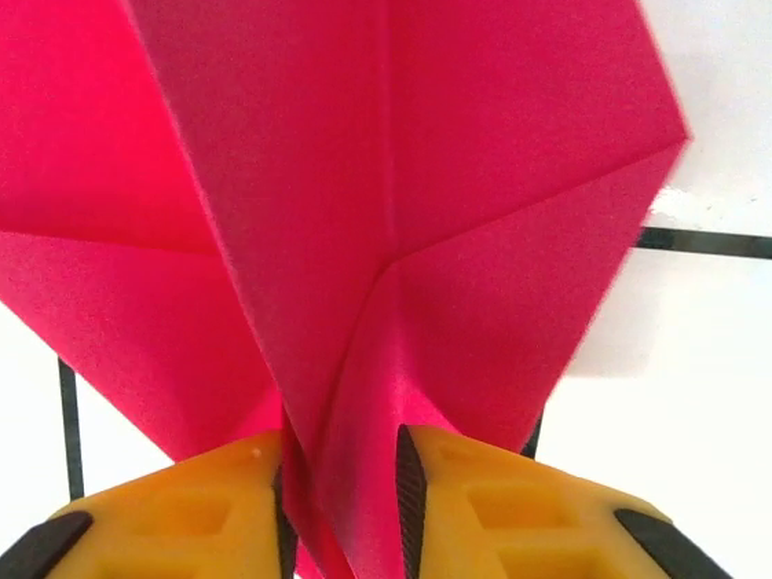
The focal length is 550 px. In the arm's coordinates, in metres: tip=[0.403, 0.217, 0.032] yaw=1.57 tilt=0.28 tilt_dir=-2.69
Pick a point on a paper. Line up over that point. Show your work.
Paper: pixel (344, 162)
Where the gripper would land: (348, 455)
Error right in the image ~ 0.002 m
Error up in the image ~ 0.049 m
Image right, in the arm's axes = (cos(yaw), sin(yaw)) = (cos(1.57), sin(1.57)) = (0.001, 1.000)
Image up, in the arm's axes = (-sin(yaw), cos(yaw)) = (-1.000, 0.001)
Move = error right * image right + error up * image up = 0.002 * (0.001, 1.000) + 0.049 * (-1.000, 0.001) = (-0.049, 0.002) m
New position = tip + move = (0.403, 0.217) + (-0.049, 0.002) = (0.354, 0.219) m
Length of the move = sqrt((-0.049)**2 + 0.002**2) = 0.049 m
Already lined up (within 0.02 m)? 0.049 >= 0.02, so no
